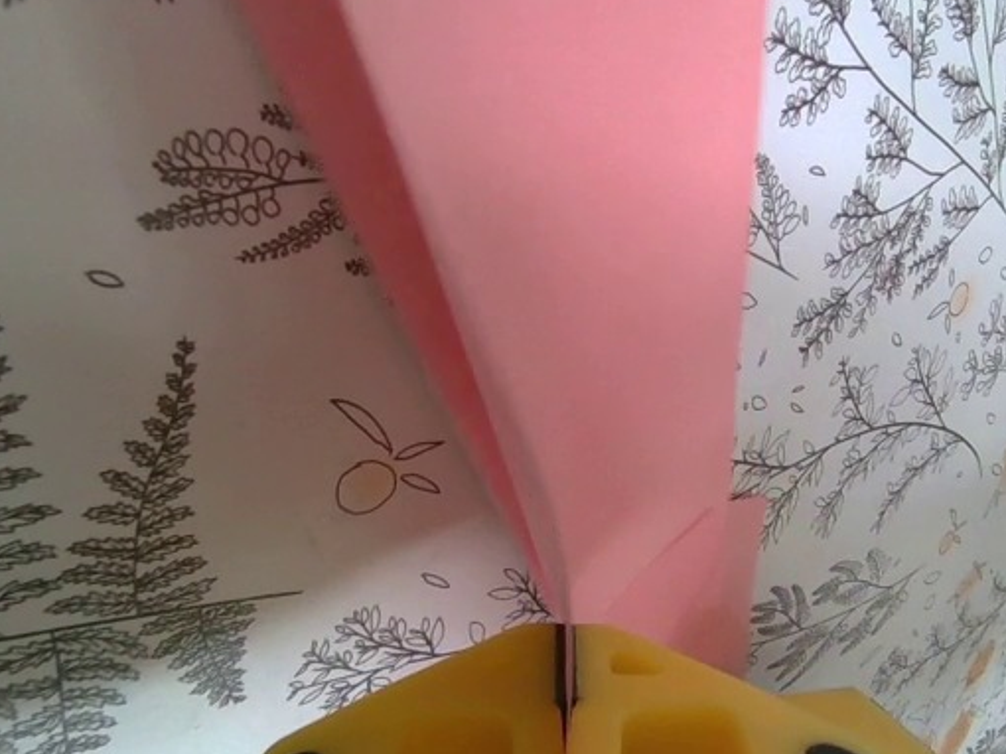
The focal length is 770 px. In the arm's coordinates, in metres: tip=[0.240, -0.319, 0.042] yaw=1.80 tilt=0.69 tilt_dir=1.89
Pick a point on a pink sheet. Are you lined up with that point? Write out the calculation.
Pink sheet: pixel (519, 83)
Spot straight below the gripper: (443, 556)
Gap right in the picture ≈ 0.015 m
Gap up in the picture ≈ 0.065 m
Picture right, in the arm's axes = (cos(yaw), sin(yaw)) = (cos(1.80), sin(1.80)) = (-0.227, 0.974)
Picture up, in the arm's axes = (-sin(yaw), cos(yaw)) = (-0.974, -0.227)
Move = gap right * picture right + gap up * picture up = 0.015 * (-0.227, 0.974) + 0.065 * (-0.974, -0.227) = (-0.067, 0.000) m
Goal = tip + move = (0.240, -0.319) + (-0.067, 0.000) = (0.173, -0.319) m
Distance to move = sqrt((-0.067)^2 + 0.000^2) = 0.067 m
Lined up (within 0.02 m)? 0.067 >= 0.02, so no
